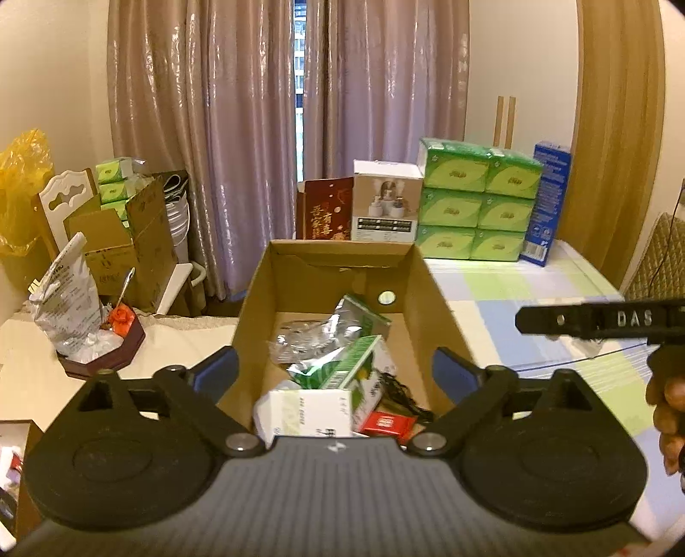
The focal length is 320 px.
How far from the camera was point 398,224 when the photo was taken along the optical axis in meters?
0.618

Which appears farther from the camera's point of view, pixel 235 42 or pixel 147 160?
pixel 147 160

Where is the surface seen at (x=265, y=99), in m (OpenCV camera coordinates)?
(-0.322, -0.786, 1.281)

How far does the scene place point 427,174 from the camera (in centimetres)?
56.2

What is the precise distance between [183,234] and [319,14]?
1.175 metres

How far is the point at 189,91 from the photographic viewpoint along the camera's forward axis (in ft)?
3.919

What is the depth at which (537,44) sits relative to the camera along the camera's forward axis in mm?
668

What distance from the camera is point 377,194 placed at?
1.930 ft

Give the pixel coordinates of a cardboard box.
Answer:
(274, 274)

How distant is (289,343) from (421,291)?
0.182 m

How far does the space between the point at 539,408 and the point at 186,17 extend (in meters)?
1.724

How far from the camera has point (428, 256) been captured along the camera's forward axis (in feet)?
2.173

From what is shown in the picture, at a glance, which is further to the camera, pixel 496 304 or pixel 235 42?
pixel 235 42

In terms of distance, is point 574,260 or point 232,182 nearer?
point 574,260

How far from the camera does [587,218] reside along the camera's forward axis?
74.5 cm

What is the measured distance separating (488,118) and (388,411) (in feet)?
4.054

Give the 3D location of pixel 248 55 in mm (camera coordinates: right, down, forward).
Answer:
(-401, -988, 1177)

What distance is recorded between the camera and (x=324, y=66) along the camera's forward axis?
120.6cm
